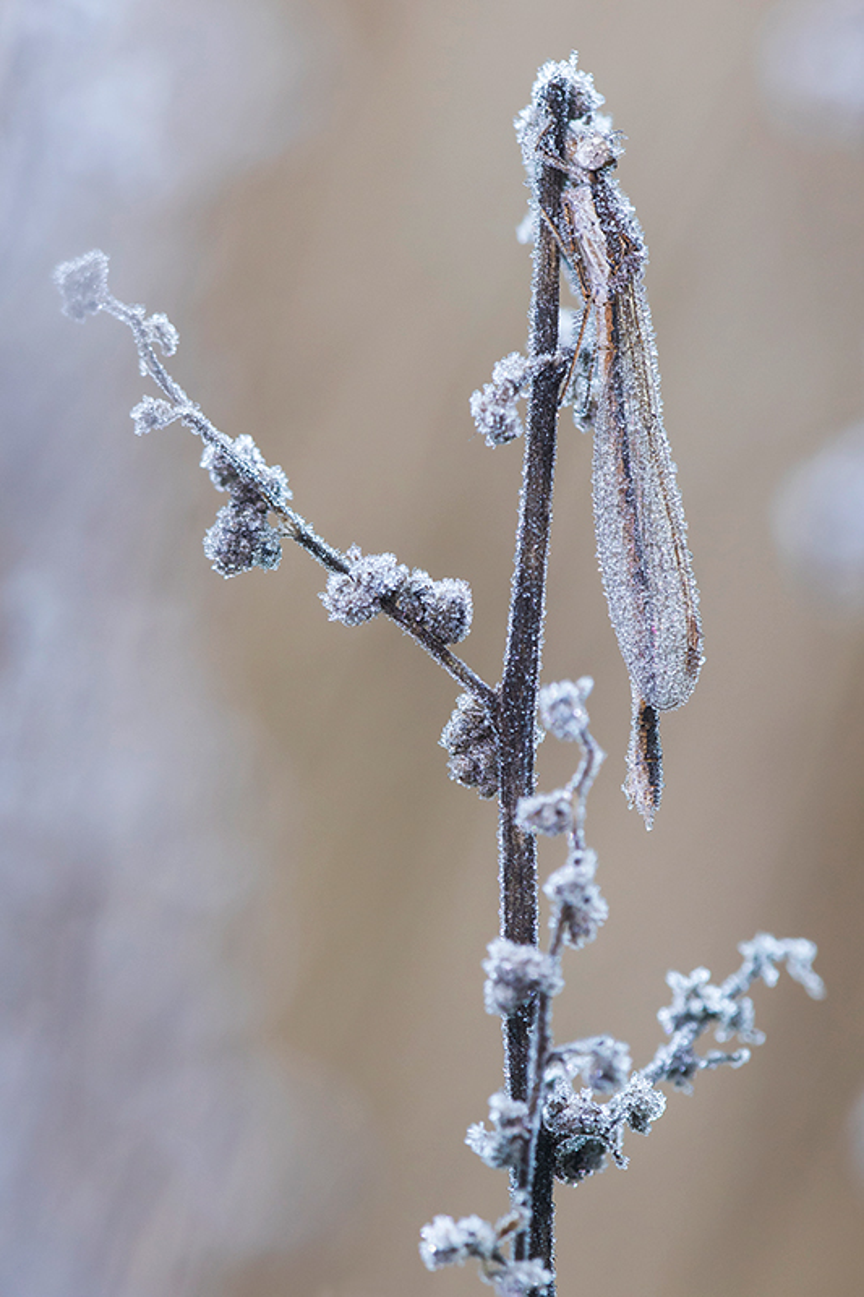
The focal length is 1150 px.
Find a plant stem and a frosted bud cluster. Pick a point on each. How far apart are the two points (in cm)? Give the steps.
Plant stem: pixel (530, 649), depth ≈ 5.4 cm
Frosted bud cluster: pixel (404, 592), depth ≈ 5.4 cm
Difference in the image plane ≈ 0.7 cm
Depth difference = 5.4 - 5.4 = 0.0 cm
Straight-line distance = sqrt(difference in the image plane^2 + depth difference^2) = sqrt(0.7^2 + 0.0^2) = 0.7 cm
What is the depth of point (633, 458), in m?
0.062
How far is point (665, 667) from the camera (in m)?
0.060
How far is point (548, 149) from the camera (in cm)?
5.6
